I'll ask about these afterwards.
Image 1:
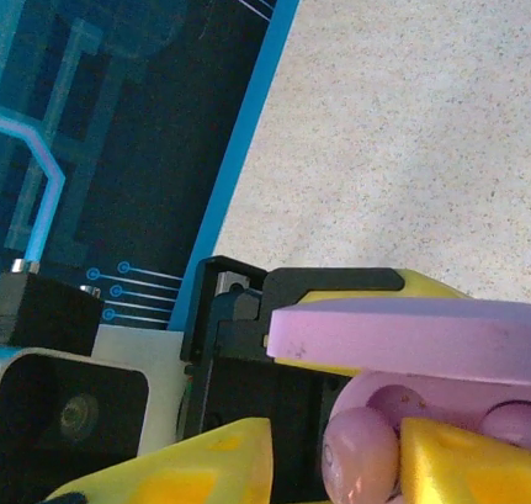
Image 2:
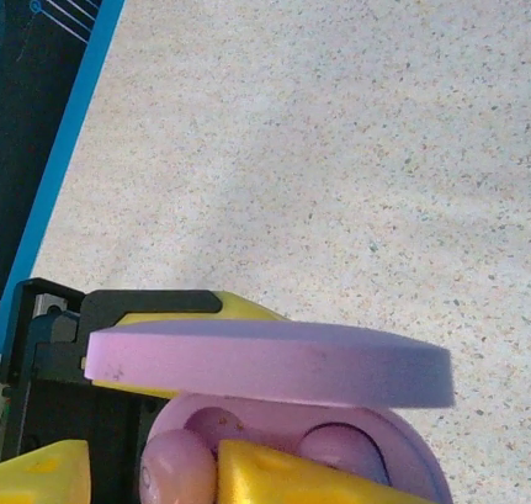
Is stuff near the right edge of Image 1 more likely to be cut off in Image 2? no
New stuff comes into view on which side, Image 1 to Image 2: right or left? right
